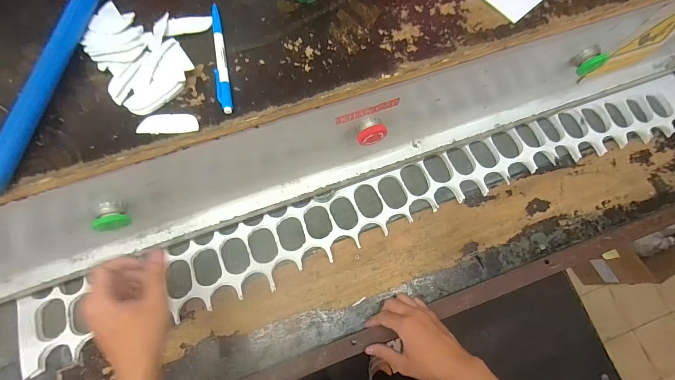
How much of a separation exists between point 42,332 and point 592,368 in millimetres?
1737

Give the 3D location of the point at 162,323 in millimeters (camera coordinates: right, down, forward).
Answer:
(-194, 148, 383)

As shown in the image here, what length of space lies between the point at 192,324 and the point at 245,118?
0.388m

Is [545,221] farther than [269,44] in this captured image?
Yes

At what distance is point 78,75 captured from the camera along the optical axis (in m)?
0.338

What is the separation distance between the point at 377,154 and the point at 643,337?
1660 millimetres

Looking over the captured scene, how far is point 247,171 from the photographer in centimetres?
57.8

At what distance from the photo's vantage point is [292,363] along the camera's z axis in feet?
1.635

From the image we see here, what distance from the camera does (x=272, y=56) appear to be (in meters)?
0.345

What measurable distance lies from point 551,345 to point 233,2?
62.56 inches

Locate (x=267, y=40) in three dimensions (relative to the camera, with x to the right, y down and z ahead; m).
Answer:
(-0.073, -0.158, 0.353)

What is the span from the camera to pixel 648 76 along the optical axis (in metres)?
0.597

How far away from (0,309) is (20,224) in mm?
134

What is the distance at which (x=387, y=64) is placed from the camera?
33.7 centimetres

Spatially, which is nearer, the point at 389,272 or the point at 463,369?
the point at 463,369

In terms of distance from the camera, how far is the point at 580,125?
0.608 metres

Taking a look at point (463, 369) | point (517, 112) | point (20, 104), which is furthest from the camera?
point (517, 112)

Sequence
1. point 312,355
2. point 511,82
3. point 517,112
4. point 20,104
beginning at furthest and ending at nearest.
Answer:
point 511,82, point 517,112, point 312,355, point 20,104

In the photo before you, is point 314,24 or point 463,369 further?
point 463,369

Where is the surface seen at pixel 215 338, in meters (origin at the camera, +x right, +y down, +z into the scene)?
(-0.193, 0.235, 0.543)

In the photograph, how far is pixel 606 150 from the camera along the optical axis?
59.0cm

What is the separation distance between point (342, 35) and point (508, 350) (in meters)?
1.431

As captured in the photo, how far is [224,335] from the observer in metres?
0.544
